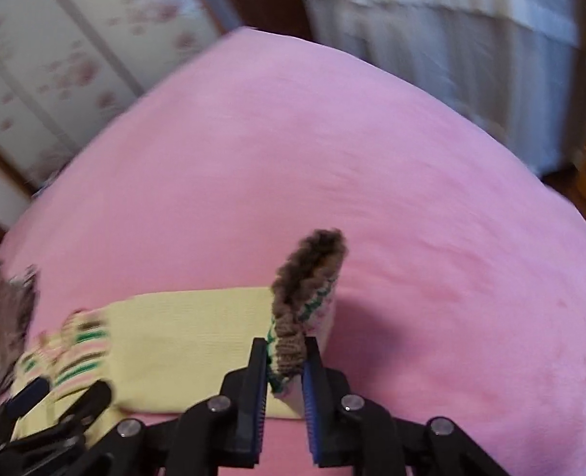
The spot at pixel column 415, row 89: less than 0.6 m from camera? Yes or no?
Yes
Which is farther from the spot the photo was taken from, the spot at pixel column 405, row 206 or the spot at pixel column 357, row 342? Use a full sentence.
Checking the spot at pixel column 405, row 206 against the spot at pixel column 357, row 342, the farther from the camera turns out to be the spot at pixel column 405, row 206.
depth of the spot at pixel column 481, row 52
Use a full sentence.
Relative to the camera, the spot at pixel column 481, row 52 sits at a depth of 0.590 m.
How far off is the spot at pixel column 405, row 206 from the spot at pixel column 504, row 286? Use a full sentence.
Taking depth into account, the spot at pixel column 504, row 286 and the spot at pixel column 405, row 206 are 0.096 m apart.
From the camera, how far is the spot at pixel column 223, row 424? Use a full sentence.
The spot at pixel column 223, row 424 is at a depth of 0.067 m.
How much is the distance from the spot at pixel column 415, row 89 to the spot at pixel column 223, row 424? Use a full sentence.
The 3D distance between the spot at pixel column 415, row 89 and the spot at pixel column 223, row 424 comes to 0.385 m.
